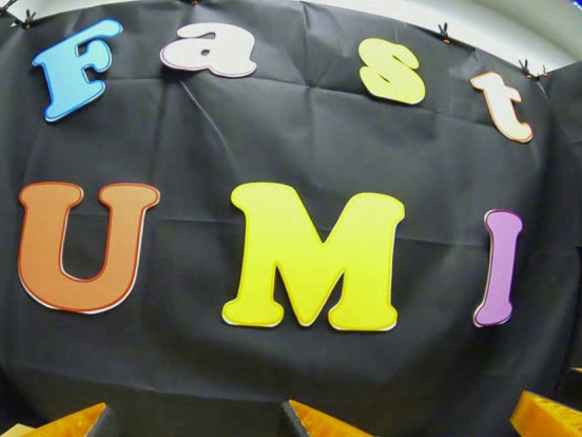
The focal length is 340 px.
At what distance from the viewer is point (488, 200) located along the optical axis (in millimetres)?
734

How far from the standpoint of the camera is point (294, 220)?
65.5 cm

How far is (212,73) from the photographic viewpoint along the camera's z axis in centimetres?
70.7

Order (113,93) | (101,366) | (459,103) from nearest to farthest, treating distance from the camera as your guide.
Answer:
(101,366) < (113,93) < (459,103)

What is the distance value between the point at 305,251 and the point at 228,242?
0.486ft

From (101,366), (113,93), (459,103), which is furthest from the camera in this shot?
(459,103)

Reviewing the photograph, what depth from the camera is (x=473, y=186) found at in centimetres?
74.4

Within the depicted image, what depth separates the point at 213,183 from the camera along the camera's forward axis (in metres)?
0.646

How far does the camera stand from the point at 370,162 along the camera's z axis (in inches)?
28.49

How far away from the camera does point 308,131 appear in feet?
2.334

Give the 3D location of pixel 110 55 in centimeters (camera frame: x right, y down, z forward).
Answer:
(-41.1, -49.7, 67.9)

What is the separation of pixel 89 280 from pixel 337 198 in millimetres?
529

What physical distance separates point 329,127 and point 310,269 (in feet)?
1.156

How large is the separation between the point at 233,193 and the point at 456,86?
2.477 feet

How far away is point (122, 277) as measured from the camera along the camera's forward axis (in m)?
0.568

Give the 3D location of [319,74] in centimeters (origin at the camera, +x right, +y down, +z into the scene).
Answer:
(9.1, -40.2, 76.8)

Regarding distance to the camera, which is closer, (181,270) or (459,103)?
(181,270)

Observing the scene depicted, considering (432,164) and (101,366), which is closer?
(101,366)

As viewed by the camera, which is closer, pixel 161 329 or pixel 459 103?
pixel 161 329

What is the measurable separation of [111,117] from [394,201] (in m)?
0.646

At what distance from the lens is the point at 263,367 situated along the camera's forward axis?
57.7 cm

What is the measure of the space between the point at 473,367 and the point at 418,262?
342 mm

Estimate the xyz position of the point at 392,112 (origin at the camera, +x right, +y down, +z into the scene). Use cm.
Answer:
(26.1, -29.8, 77.5)
